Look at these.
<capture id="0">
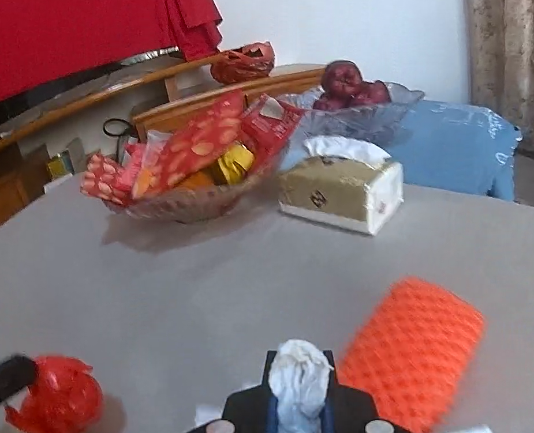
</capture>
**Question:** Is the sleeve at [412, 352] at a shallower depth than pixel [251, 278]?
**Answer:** yes

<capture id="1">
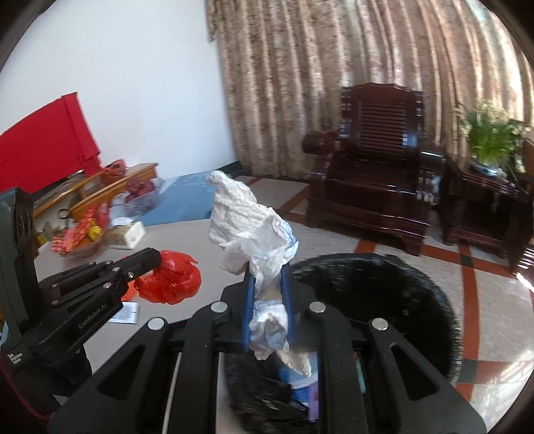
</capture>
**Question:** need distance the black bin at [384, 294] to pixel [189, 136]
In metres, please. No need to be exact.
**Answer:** approximately 2.35 meters

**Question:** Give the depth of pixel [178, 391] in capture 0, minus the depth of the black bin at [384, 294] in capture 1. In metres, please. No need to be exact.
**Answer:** -0.08 meters

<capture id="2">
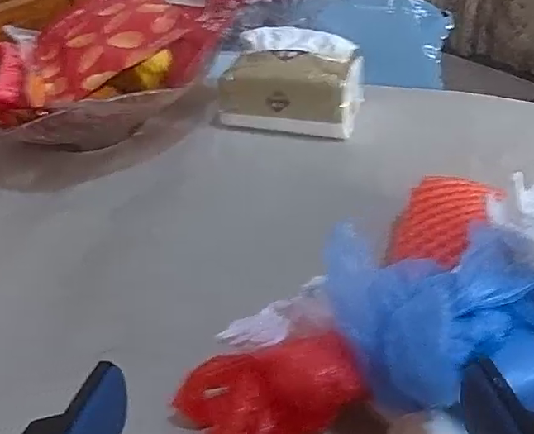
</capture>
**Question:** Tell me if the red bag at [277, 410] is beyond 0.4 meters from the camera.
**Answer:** no

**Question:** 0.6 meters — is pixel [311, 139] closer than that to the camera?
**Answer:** yes

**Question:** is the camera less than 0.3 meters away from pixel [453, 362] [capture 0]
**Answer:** yes

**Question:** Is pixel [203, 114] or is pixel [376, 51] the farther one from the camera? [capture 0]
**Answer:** pixel [376, 51]

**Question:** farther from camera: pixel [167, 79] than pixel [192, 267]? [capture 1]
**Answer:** yes

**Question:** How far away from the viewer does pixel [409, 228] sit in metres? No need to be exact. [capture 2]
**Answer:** approximately 0.29 meters

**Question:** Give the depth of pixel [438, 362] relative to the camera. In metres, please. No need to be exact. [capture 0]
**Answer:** approximately 0.17 meters

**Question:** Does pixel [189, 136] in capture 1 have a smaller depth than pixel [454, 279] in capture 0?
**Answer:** no

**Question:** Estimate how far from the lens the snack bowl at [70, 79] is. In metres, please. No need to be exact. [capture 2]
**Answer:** approximately 0.38 meters

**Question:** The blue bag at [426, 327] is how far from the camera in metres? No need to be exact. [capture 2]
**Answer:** approximately 0.17 meters

